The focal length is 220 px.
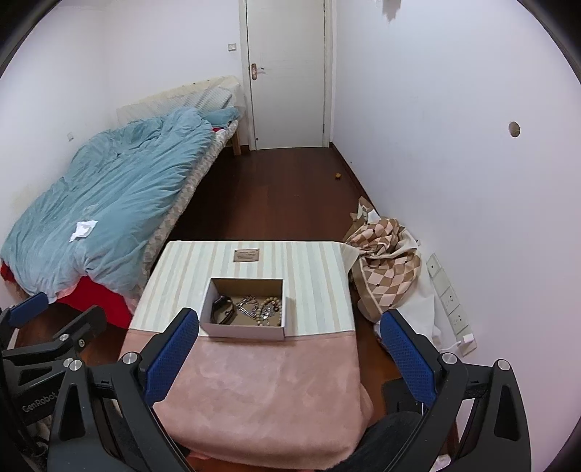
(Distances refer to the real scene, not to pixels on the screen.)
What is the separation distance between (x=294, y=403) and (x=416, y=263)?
0.710 meters

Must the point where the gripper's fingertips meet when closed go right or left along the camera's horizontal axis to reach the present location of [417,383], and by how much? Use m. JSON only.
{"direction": "right", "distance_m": 0.051}

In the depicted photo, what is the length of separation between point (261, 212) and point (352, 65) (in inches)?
57.08

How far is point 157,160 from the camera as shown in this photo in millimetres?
911

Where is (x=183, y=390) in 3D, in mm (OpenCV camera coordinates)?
(-225, 308, 368)

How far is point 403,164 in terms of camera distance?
0.983 metres

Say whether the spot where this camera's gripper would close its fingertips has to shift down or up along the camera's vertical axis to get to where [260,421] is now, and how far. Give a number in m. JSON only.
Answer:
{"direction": "down", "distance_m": 0.300}

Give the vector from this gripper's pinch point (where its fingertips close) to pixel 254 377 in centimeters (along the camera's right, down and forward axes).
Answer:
(-7.2, 23.2, 27.4)

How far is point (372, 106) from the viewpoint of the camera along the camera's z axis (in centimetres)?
120.1

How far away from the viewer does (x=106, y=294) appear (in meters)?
0.574

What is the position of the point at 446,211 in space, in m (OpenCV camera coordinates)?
(0.611, -0.136, 0.708)

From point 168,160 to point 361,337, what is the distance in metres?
1.222

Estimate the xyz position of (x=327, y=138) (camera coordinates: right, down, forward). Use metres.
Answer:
(0.457, -1.270, 2.396)

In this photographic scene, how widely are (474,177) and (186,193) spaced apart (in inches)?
46.84

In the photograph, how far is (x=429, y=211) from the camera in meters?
0.825

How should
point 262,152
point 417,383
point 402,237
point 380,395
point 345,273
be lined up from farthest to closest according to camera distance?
point 262,152 → point 402,237 → point 380,395 → point 345,273 → point 417,383

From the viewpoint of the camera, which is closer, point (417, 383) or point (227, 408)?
point (417, 383)

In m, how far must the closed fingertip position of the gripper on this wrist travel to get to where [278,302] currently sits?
0.410

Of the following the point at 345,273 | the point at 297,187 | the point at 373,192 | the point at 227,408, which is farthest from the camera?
the point at 297,187

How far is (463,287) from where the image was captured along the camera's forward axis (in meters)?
0.615

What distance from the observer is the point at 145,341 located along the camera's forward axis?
1.454ft

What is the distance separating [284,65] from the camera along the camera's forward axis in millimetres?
1750

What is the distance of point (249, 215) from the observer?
5.047 feet

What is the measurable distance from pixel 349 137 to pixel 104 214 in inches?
74.71

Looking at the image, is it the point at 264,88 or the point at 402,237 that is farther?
the point at 264,88

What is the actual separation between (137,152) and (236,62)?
1.387 meters
